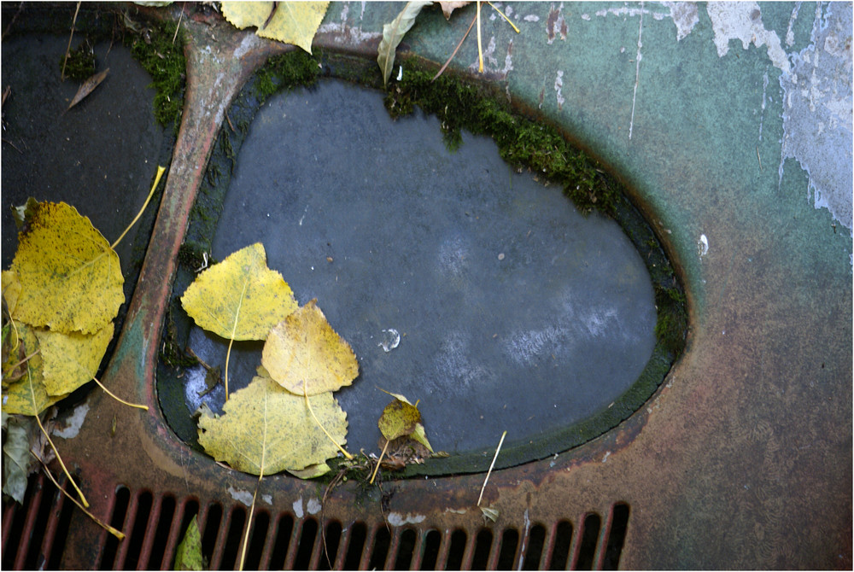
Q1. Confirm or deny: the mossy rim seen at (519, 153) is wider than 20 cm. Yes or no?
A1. yes

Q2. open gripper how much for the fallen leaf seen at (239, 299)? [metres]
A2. 0.065 m

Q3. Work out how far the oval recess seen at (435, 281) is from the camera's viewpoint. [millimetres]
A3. 494 mm

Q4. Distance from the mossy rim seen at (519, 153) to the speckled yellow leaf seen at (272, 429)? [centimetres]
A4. 24.7 cm

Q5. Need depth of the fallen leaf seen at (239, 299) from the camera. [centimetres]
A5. 48.4 cm

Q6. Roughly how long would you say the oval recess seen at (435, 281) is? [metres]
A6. 0.337 m

